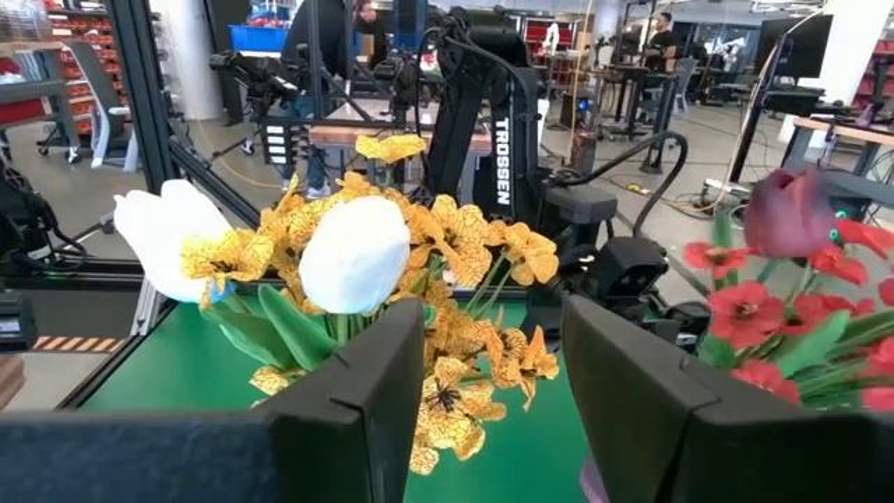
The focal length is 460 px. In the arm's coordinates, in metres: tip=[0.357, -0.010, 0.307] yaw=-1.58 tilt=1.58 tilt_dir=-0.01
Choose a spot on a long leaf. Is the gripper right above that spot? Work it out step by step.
Long leaf: at (312, 344)
Going straight down, the gripper lands: below the picture
Error right in the picture ≈ -0.063 m
Error up in the picture ≈ 0.063 m
Picture right, in the arm's axes = (cos(yaw), sin(yaw)) = (cos(-1.58), sin(-1.58)) = (-0.009, -1.000)
Picture up, in the arm's axes = (-sin(yaw), cos(yaw)) = (1.000, -0.009)
Move = error right × picture right + error up × picture up = -0.063 × (-0.009, -1.000) + 0.063 × (1.000, -0.009) = (0.064, 0.062) m
New position = tip + move = (0.357, -0.010) + (0.064, 0.062) = (0.421, 0.052) m
Length of the move = √(0.064² + 0.062²) = 0.089 m
Lined up (within 0.02 m)? 0.089 ≥ 0.02, so no
